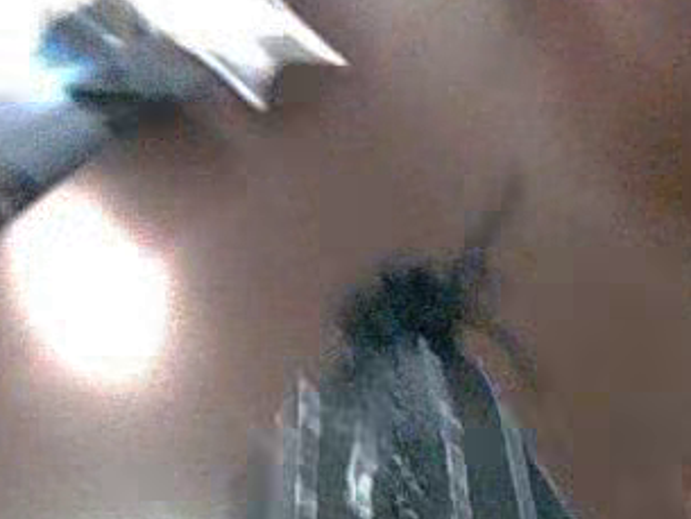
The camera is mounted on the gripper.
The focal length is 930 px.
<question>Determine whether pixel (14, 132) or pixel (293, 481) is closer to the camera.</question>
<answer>Going with pixel (293, 481).</answer>
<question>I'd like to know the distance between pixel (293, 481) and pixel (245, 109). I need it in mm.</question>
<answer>That's roughly 368 millimeters.</answer>
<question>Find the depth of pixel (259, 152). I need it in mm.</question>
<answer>About 404 millimeters from the camera.</answer>
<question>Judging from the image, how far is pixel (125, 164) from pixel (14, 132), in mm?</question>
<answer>roughly 64 millimeters</answer>
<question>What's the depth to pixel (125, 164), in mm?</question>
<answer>Its depth is about 416 millimeters.</answer>
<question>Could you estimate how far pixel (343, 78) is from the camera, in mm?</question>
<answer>The camera is 448 millimeters from pixel (343, 78).</answer>
